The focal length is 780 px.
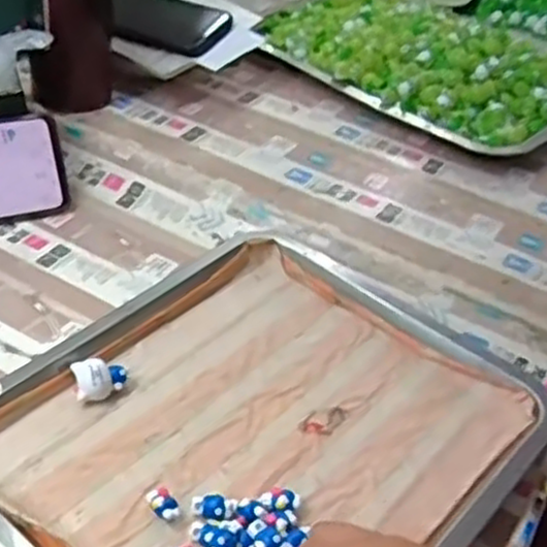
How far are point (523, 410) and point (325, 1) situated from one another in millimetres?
555

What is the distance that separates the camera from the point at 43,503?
1.353 feet

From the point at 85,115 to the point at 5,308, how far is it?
228 mm

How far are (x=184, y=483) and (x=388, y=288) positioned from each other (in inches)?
8.53

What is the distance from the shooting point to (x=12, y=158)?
59.3 centimetres

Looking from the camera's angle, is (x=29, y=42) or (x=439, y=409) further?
(x=29, y=42)

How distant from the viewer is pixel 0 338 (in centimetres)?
50.6

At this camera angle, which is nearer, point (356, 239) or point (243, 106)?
point (356, 239)

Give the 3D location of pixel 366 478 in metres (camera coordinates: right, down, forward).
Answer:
(0.055, 0.121, 0.457)

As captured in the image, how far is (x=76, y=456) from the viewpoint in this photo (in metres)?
0.44

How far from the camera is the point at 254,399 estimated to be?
497 mm

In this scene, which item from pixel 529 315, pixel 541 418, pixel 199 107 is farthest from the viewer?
pixel 199 107

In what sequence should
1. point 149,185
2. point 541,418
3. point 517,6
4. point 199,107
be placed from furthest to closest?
point 517,6, point 199,107, point 149,185, point 541,418

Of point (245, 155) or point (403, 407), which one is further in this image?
point (245, 155)

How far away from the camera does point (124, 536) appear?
0.41 metres

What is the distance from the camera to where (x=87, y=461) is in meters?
0.43

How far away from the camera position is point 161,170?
0.65m

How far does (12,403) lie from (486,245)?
0.37 metres

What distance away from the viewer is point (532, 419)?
1.590 ft

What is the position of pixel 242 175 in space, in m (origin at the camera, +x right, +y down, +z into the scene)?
(-0.026, -0.079, 0.644)

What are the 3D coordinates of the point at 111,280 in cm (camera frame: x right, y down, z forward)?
(-11.8, 0.5, 56.1)

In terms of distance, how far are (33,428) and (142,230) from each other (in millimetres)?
208

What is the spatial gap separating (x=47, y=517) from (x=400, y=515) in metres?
0.20
